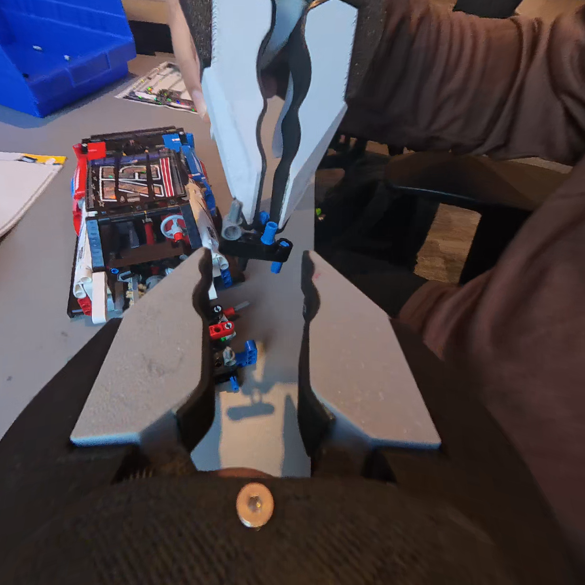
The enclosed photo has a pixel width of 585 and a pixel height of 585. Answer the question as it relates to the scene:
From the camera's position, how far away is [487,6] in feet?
2.736

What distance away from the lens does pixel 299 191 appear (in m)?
0.144

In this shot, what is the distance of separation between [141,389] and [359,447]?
4.8 centimetres

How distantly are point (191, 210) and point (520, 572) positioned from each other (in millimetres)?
235

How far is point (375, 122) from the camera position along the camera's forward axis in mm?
313

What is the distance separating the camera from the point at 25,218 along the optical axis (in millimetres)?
288

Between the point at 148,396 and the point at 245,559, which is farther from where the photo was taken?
the point at 148,396

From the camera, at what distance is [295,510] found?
5.1cm

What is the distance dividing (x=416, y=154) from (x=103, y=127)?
421mm

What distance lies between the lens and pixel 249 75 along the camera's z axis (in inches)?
4.92

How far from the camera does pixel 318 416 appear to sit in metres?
0.072

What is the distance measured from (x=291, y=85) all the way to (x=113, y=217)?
0.146 metres

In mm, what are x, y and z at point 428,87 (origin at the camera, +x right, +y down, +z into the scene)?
(115, -178, 285)

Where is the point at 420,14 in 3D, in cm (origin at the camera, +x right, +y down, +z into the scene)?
(9.7, -21.6, 25.4)

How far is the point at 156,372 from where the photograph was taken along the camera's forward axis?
7.4 cm

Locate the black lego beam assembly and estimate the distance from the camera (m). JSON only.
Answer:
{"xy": [256, 246], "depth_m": 0.132}

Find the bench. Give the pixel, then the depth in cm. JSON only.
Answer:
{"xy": [1, 355], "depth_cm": 21.0}
